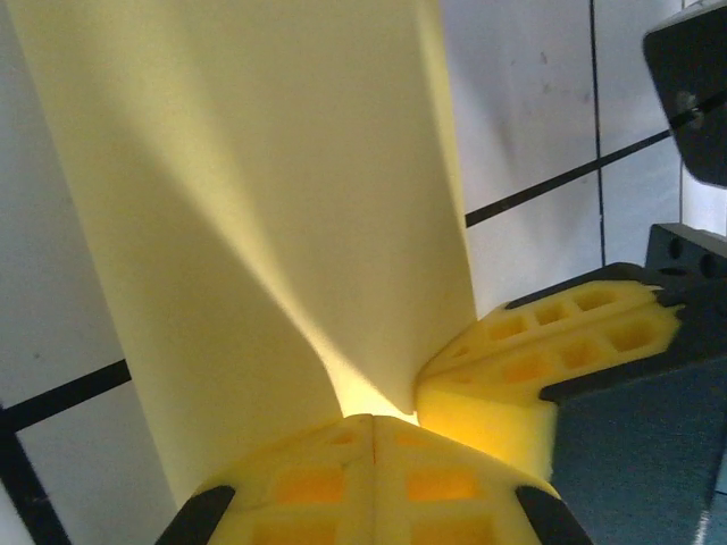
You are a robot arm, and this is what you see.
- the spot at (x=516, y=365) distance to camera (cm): 11
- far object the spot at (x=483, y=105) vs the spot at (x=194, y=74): spot at (x=483, y=105)
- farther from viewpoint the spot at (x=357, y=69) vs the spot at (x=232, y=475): spot at (x=357, y=69)
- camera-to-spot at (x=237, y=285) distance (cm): 9
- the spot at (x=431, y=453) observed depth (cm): 7
